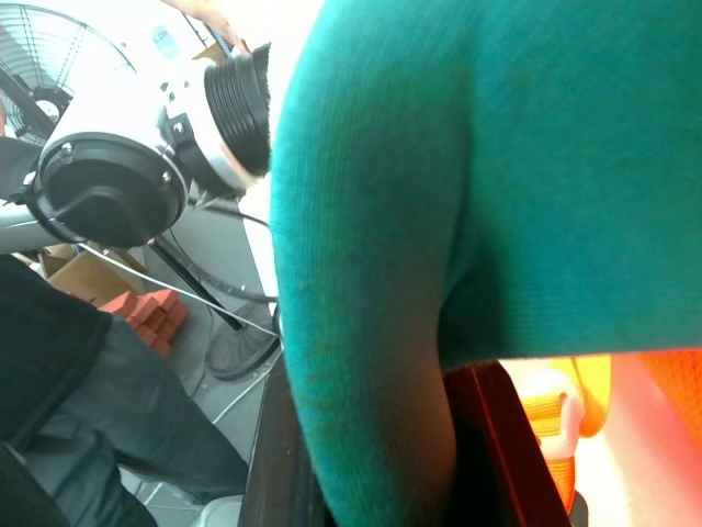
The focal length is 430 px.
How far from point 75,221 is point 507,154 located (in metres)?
0.250

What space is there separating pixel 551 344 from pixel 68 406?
0.737 metres

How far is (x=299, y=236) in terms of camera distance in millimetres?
52

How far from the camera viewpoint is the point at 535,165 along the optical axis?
0.182ft

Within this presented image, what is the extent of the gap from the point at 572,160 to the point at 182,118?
0.712ft

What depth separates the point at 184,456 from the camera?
783mm

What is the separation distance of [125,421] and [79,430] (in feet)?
0.212

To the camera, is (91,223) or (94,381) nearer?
(91,223)

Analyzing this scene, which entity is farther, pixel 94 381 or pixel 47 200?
pixel 94 381

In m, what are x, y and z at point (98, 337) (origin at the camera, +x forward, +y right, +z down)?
(0.655, -0.377, 0.114)

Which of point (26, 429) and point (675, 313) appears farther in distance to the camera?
point (26, 429)

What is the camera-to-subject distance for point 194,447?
0.794 m

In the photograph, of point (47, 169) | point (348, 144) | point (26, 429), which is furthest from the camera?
point (26, 429)

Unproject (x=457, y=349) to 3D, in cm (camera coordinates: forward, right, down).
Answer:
(6.2, 1.6, 1.2)

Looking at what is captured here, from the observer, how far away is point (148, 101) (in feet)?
0.752

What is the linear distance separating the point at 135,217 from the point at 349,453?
0.220m

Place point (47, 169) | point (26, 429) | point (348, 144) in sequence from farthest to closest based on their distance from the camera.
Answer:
point (26, 429)
point (47, 169)
point (348, 144)

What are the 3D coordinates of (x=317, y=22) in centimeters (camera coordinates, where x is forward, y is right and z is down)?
(4.9, -0.3, -2.8)

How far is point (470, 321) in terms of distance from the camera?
2.43 inches

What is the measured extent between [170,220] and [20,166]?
0.331 ft

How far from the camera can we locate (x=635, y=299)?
0.190ft

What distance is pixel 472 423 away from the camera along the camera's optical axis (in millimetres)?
63

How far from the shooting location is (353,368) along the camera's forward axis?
0.053 meters
